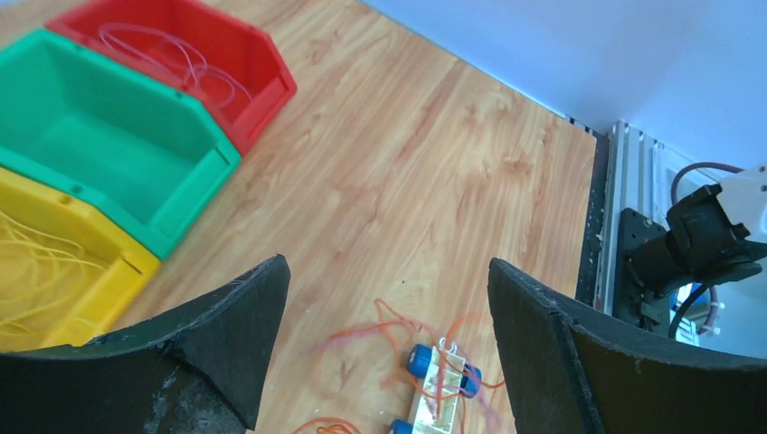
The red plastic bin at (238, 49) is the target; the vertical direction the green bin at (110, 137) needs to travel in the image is up.
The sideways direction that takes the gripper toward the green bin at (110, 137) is left.
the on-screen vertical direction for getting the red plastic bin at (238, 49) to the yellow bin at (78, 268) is down
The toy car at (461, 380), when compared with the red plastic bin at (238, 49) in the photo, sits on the right.
